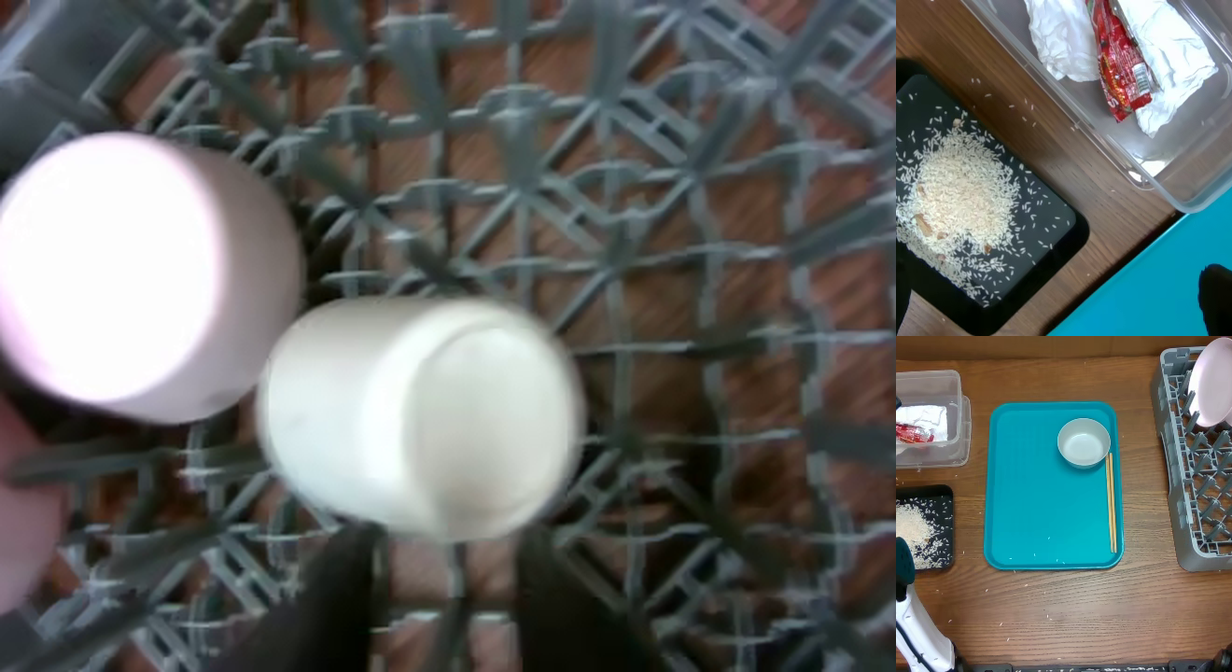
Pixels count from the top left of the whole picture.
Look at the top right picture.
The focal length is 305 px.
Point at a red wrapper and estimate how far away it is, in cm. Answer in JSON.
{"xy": [1116, 64], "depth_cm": 31.1}
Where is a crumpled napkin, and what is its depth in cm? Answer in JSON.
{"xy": [1167, 56], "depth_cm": 31.6}
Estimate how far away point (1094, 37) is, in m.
0.31
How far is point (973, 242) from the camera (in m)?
0.36
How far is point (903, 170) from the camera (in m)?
0.34
